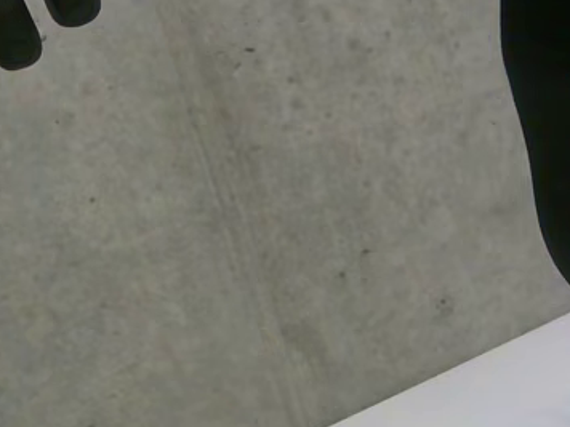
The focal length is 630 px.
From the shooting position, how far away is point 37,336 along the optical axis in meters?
0.610

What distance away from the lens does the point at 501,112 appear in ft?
2.640

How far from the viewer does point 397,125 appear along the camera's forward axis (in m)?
0.754

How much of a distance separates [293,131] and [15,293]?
0.340 m

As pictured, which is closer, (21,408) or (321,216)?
(21,408)

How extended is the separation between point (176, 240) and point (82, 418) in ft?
0.660

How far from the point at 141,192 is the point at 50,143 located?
0.104 metres

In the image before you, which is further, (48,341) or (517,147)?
(517,147)

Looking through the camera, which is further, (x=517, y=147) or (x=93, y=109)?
(x=517, y=147)

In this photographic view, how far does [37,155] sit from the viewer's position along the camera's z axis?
618 mm

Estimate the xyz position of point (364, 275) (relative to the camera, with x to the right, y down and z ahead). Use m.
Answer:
(0.091, 0.072, 0.730)

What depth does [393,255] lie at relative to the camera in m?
0.744

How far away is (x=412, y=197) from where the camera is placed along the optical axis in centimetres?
75.6

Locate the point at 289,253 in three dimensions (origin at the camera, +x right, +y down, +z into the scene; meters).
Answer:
(0.004, 0.044, 0.701)

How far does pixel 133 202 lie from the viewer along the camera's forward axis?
2.125 ft

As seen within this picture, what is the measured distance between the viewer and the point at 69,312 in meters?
0.621

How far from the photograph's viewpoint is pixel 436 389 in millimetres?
708

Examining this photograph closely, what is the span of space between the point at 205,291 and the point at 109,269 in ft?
0.339

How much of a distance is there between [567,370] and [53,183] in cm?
55.2

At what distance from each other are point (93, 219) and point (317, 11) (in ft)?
1.141

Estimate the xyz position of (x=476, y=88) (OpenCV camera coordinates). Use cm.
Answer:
(23.9, -15.7, 79.4)
